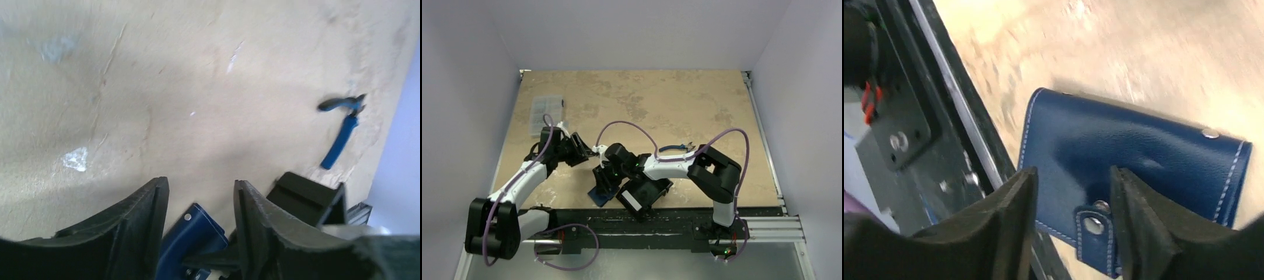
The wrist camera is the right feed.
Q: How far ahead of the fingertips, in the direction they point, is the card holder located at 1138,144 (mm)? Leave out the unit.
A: 10
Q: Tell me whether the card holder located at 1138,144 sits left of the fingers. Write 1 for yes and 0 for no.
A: 0
